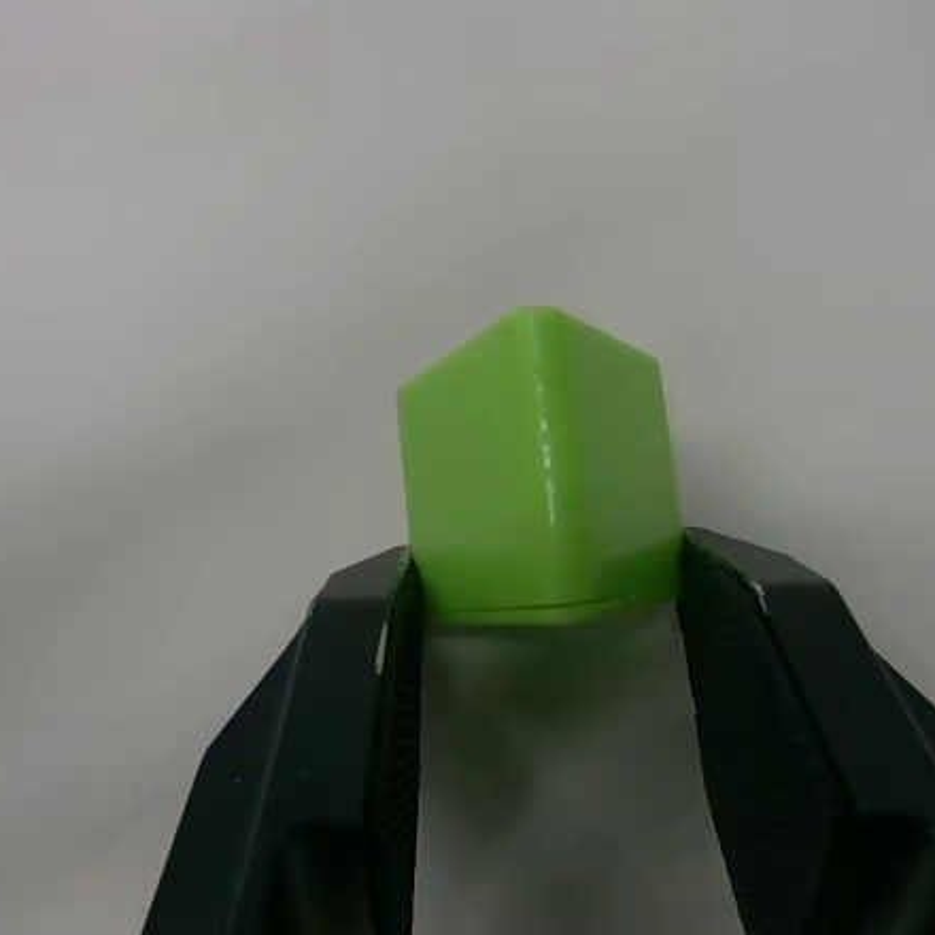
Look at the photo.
Q: will need to grip the light green block at (534, 434), how wide is it
I need it in centimetres. Return JSON.
A: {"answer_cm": 2.9}
